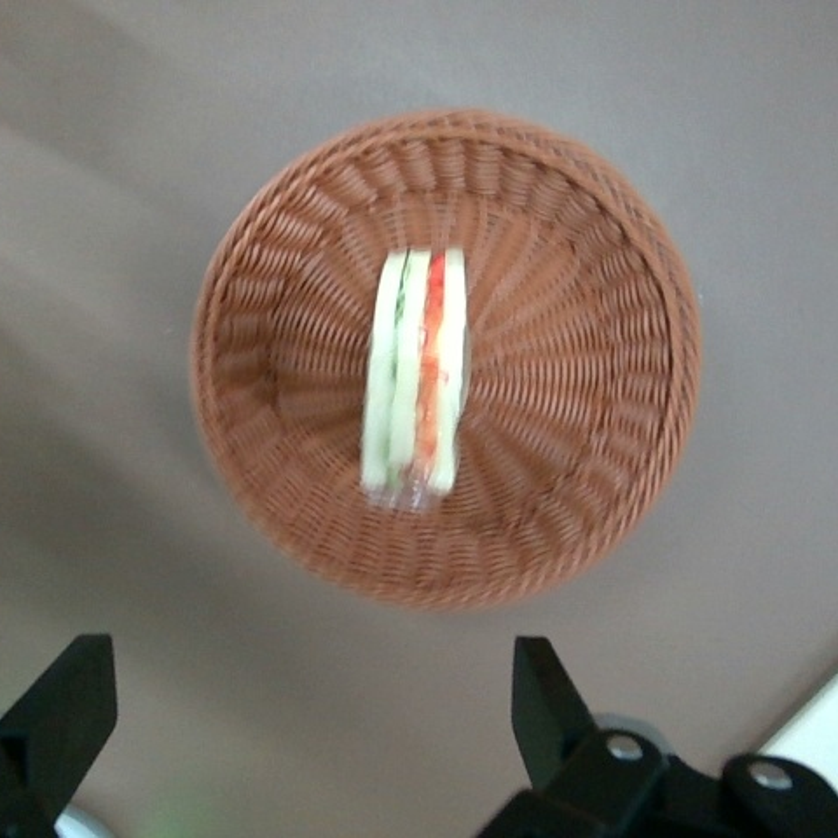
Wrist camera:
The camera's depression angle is 75°.
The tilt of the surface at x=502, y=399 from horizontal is 2°.
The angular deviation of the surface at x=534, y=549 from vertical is 38°.
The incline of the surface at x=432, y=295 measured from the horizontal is 46°.
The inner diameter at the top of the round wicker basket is 11 inches.
